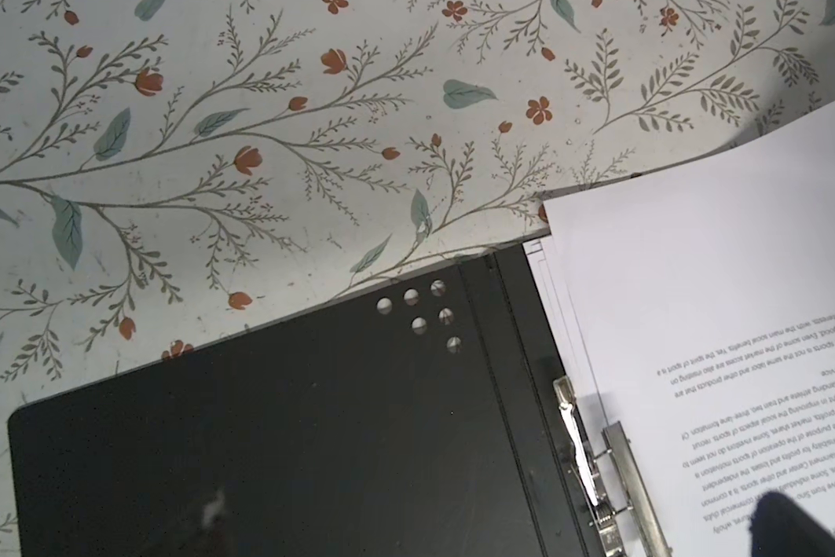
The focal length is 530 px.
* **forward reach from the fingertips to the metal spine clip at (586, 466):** 13 cm
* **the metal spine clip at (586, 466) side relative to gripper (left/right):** right
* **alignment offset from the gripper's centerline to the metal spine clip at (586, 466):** right by 5 cm, then down by 14 cm
